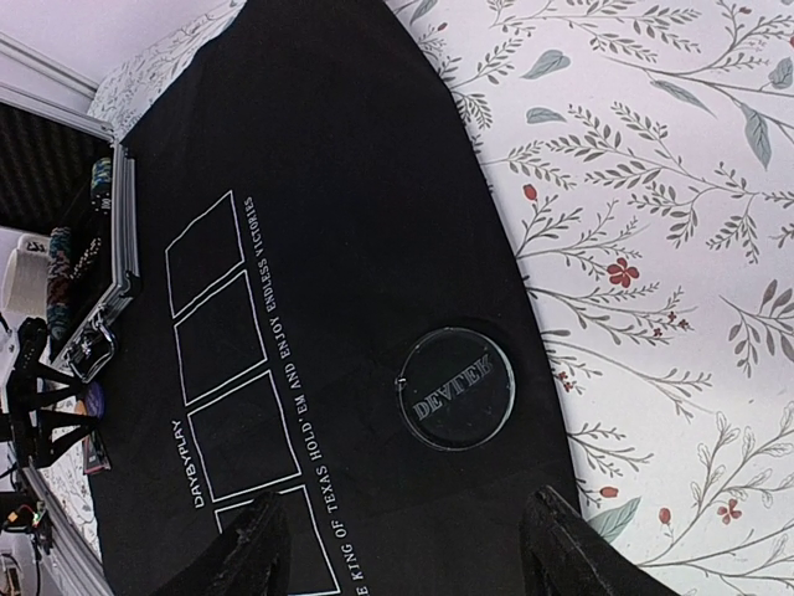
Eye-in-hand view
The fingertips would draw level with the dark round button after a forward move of 10 centimeters.
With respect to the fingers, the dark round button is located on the right.
